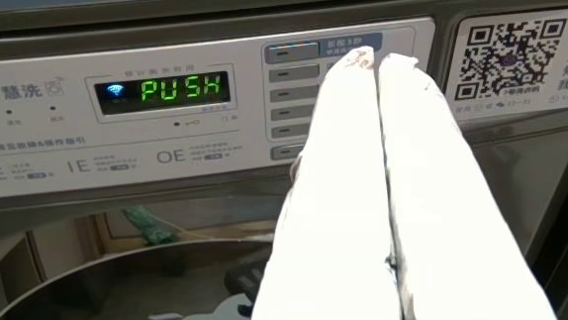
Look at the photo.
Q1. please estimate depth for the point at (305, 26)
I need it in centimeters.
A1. 33.7 centimeters

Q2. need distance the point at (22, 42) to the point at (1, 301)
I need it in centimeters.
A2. 28.3 centimeters

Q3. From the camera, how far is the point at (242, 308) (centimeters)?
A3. 60.4 centimeters

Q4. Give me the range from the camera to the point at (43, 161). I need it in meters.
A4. 0.389 meters

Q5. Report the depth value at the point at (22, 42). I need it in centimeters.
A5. 32.2 centimeters

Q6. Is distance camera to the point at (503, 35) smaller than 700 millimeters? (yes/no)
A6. yes

